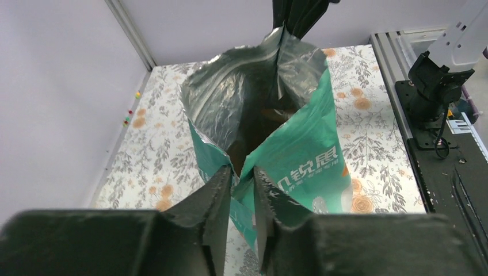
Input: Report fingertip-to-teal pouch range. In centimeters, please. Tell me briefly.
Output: The teal pouch is 7.9 cm away.
